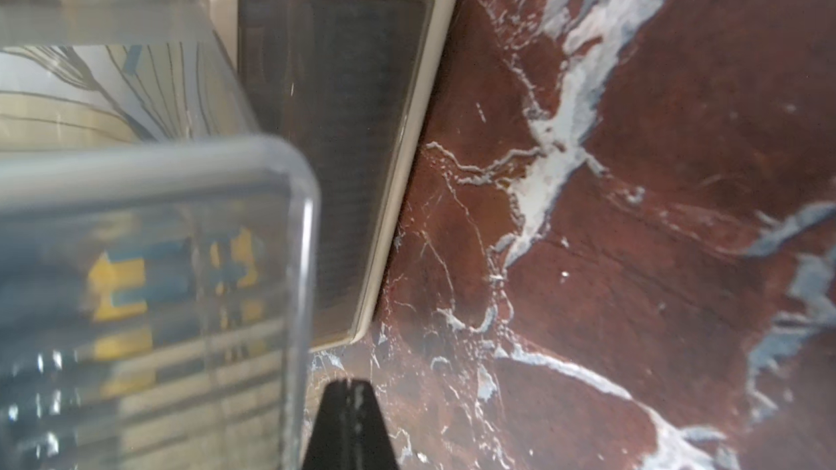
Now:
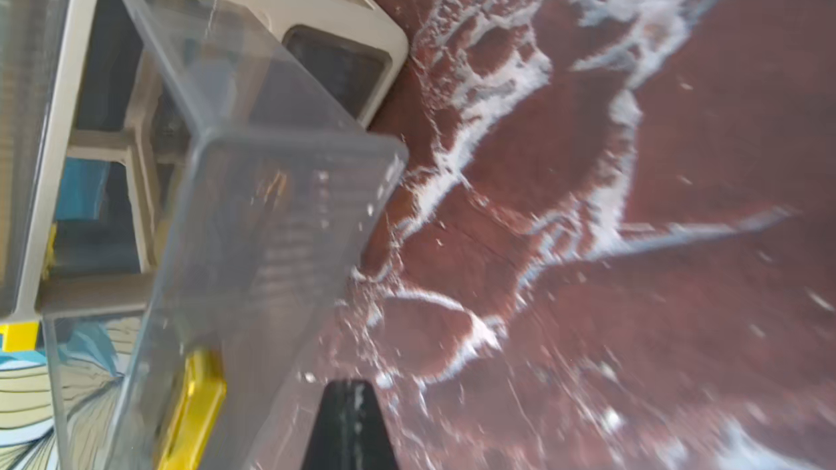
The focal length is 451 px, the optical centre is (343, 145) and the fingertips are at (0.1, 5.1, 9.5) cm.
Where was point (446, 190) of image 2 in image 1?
[560, 182]
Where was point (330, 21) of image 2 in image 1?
out of view
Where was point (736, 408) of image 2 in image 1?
out of view
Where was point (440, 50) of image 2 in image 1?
out of view
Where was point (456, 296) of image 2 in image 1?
[611, 370]
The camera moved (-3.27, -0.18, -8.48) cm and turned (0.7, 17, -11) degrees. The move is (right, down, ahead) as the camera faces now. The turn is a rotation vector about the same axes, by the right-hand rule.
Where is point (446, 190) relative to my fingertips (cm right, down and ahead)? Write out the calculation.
Match in image 1: (560, 182)
Lens distortion: small
Without the rotation = (560, 182) rotated by (-0.7, -17, 11) degrees = (403, 209)
Disparity in x = 403 − 446 = -43 px
Pixels from centre = 403 − 343 = 60 px
Depth = (focal length × move right − pixels from centre × move ahead) / disparity = (451 × (-3.27) − 60 × (-8.48)) / (-43) = (-1474.77 − (-508.8)) / (-43) = -965.97 / (-43) = 22.5 cm
Right of the camera = (x − centre x) × depth / focal length = (446 − 343) × 22.5 / 451 = 5.1 cm
Down from the camera = (y − centre y) × depth / focal length = (190 − 145) × 22.5 / 451 = 2.2 cm
From the fingertips = (right, down, depth) − fingertips = (5.1, 2.2, 22.5) − (0.1, 5.1, 9.5) = (5.0, -2.9, 13.0) cm
Would closing now pinch that exact spot? no
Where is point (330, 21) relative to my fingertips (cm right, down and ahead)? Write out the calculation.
Match in image 1: out of view, so can't triangulate
Estimated depth ≈ 21.5 cm
Right of the camera ≈ -0.6 cm
Down from the camera ≈ -5.5 cm
From the fingertips = (right, down, depth) − fingertips = (-0.6, -5.5, 21.5) − (0.1, 5.1, 9.5) = (-0.7, -10.6, 12.0) cm
Would closing now pinch that exact spot? no
